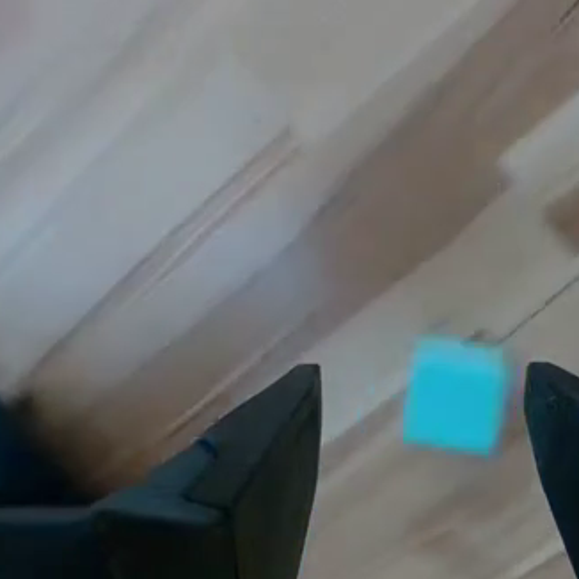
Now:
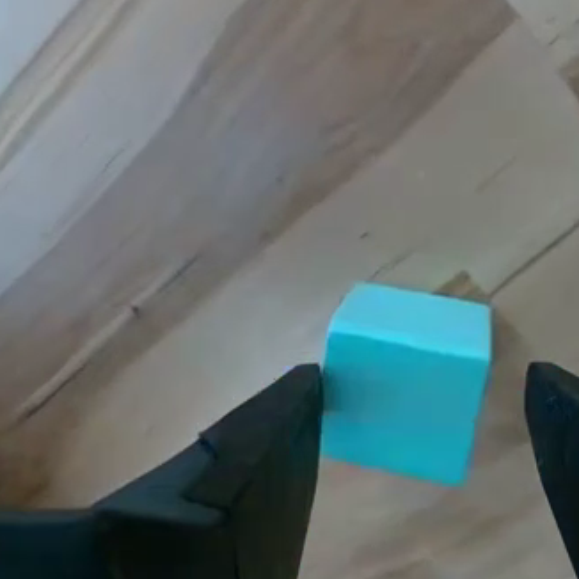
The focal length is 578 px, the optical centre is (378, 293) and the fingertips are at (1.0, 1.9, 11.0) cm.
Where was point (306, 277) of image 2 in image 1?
[384, 333]
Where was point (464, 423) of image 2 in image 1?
[495, 413]
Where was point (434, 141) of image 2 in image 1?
[465, 250]
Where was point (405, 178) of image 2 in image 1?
[448, 272]
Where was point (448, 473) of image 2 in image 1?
[486, 446]
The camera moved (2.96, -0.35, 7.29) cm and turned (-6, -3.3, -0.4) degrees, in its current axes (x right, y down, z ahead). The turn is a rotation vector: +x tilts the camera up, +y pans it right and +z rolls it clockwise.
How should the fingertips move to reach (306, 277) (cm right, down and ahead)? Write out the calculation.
In image 1: (384, 333)
Lens distortion: small
Without the rotation = (384, 333) rotated by (6, 3.3, 0.4) degrees = (417, 273)
Parallax in x = 417 − 306 = 111 px
Pixels from centre = 417 − 378 = 39 px
Depth = (focal length × move right − pixels from centre × move ahead) ÷ parallax = (578 × 2.96 − 39 × 7.29) ÷ 111 = (1710.88 − 284.31) ÷ 111 = 1426.57 ÷ 111 = 12.9 cm
Right of the camera = (x − centre x) × depth ÷ focal length = (306 − 378) × 12.9 ÷ 578 = -1.6 cm
Down from the camera = (y − centre y) × depth ÷ focal length = (277 − 293) × 12.9 ÷ 578 = -0.4 cm
From the fingertips = (right, down, depth) − fingertips = (-1.6, -0.4, 12.9) − (1.0, 1.9, 11.0) = (-2.6, -2.3, 1.9) cm
Between the fingers? no
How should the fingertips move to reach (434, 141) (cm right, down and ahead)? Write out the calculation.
In image 1: (465, 250)
Lens distortion: small
Without the rotation = (465, 250) rotated by (6, 3.3, 0.4) degrees = (501, 188)
Parallax in x = 501 − 434 = 67 px
Pixels from centre = 501 − 378 = 123 px
Depth = (focal length × move right − pixels from centre × move ahead) ÷ parallax = (578 × 2.96 − 123 × 7.29) ÷ 67 = (1710.88 − 896.67) ÷ 67 = 814.21 ÷ 67 = 12.2 cm
Right of the camera = (x − centre x) × depth ÷ focal length = (434 − 378) × 12.2 ÷ 578 = 1.2 cm
Down from the camera = (y − centre y) × depth ÷ focal length = (141 − 293) × 12.2 ÷ 578 = -3.2 cm
From the fingertips = (right, down, depth) − fingertips = (1.2, -3.2, 12.2) − (1.0, 1.9, 11.0) = (0.2, -5.1, 1.2) cm
Between the fingers? no
